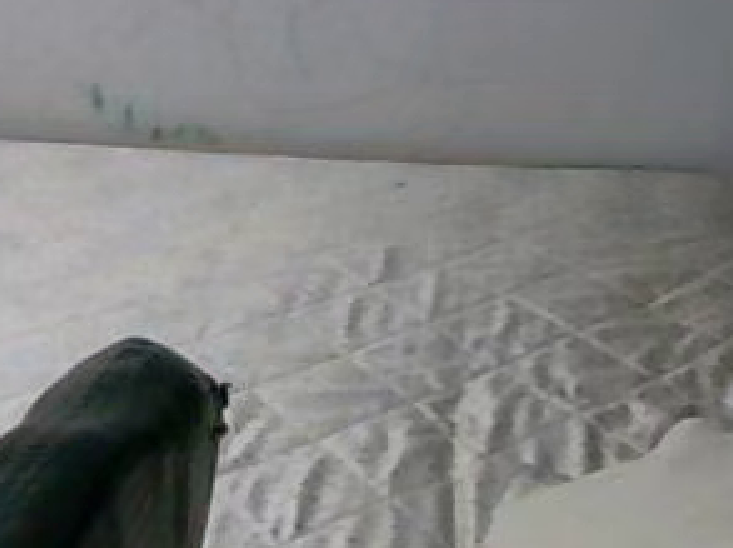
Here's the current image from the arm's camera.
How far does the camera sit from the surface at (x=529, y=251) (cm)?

104.2 cm

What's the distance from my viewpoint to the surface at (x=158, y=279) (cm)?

101.7 cm

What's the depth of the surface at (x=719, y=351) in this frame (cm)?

85.8 cm

